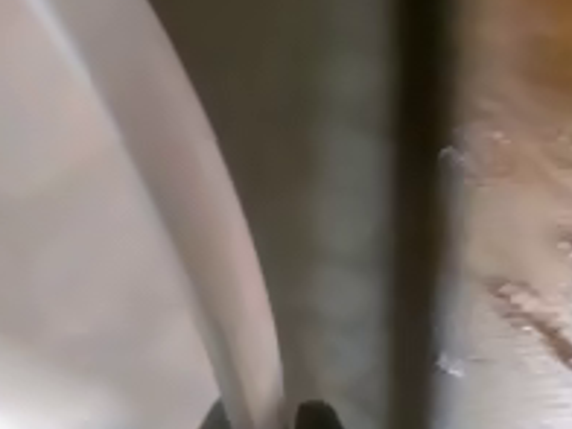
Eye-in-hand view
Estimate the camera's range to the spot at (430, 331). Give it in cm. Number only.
23.6
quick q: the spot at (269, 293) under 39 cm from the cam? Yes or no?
Yes.
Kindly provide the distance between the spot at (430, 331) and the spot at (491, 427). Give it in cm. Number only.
3.0
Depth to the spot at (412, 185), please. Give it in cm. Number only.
22.7
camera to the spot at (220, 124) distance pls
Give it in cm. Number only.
21.9
